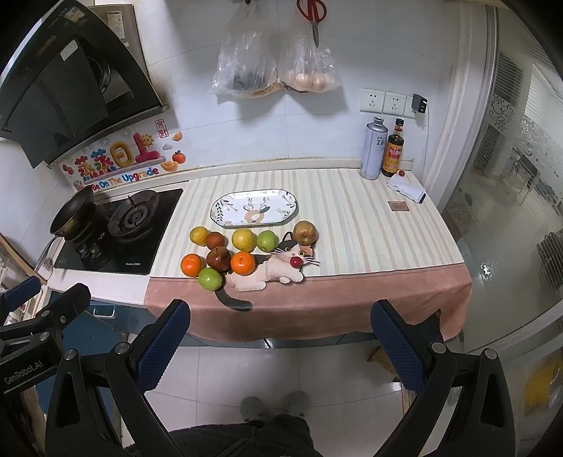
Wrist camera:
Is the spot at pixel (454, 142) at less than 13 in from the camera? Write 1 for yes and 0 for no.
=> 0
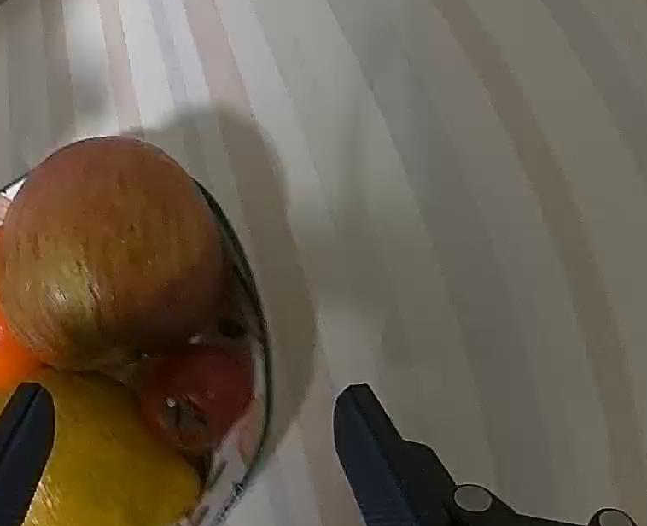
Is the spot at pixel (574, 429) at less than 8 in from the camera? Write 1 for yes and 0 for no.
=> 1
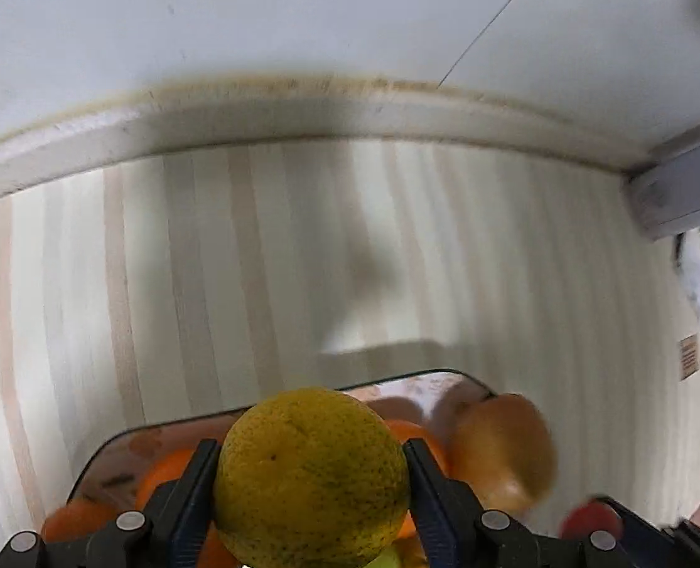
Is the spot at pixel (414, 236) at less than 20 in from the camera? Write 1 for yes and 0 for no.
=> 1
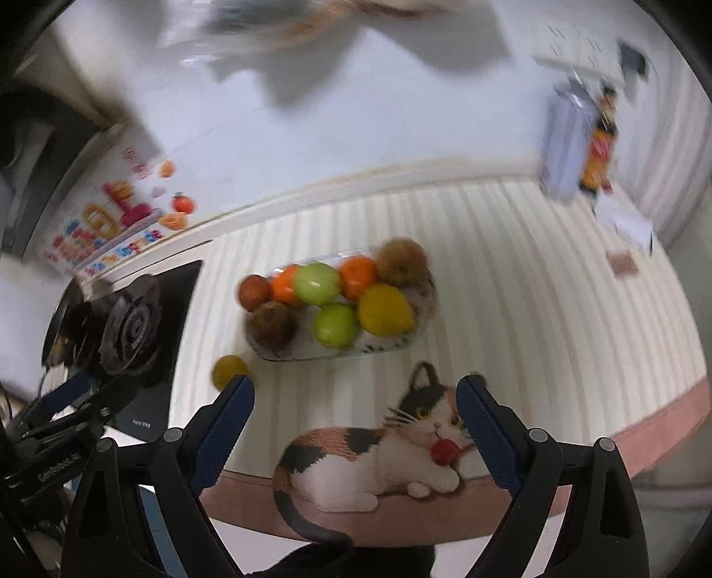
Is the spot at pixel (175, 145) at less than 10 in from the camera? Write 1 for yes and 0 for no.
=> 0
